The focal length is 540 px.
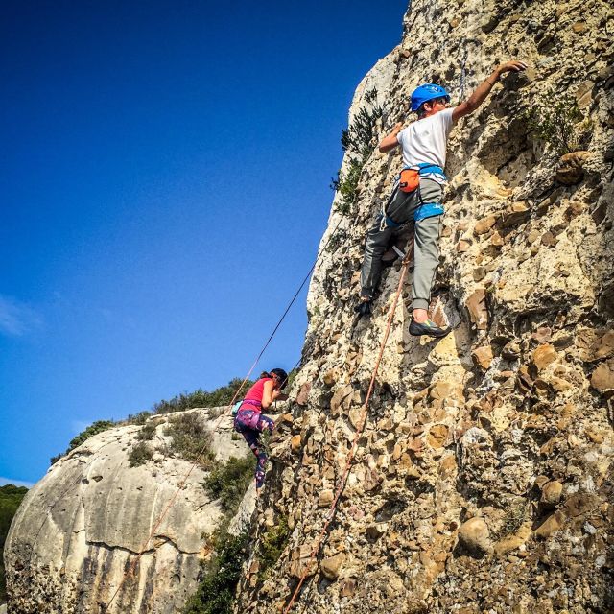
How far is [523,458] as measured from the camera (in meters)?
4.72

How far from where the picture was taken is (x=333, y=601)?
5699mm

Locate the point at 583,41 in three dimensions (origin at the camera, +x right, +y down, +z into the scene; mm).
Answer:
(3395, -3253, 6562)

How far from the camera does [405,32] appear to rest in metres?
12.2

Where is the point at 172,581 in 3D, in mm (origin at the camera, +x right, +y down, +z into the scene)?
(-3596, 7332, 14273)

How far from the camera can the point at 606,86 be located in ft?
19.4

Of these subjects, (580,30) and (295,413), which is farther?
(295,413)

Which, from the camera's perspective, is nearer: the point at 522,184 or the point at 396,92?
the point at 522,184

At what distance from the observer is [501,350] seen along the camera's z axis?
554 cm

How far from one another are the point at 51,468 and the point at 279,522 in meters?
14.3

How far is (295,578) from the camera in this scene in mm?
6547

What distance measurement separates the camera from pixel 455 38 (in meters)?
9.09

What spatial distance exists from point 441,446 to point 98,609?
13.2 meters

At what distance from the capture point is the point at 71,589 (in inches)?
591

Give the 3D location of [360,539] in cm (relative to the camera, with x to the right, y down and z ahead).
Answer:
(59, 259, 596)

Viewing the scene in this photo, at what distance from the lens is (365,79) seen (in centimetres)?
2014

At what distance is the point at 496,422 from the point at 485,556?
1206 millimetres

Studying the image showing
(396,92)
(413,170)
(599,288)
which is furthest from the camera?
(396,92)

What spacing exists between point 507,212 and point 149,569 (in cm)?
1346

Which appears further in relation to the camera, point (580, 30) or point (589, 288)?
point (580, 30)

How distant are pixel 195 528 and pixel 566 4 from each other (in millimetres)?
14536

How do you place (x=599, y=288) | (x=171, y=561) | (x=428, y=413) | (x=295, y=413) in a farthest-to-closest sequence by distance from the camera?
(x=171, y=561) > (x=295, y=413) > (x=428, y=413) > (x=599, y=288)

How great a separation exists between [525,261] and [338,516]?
3.66 m
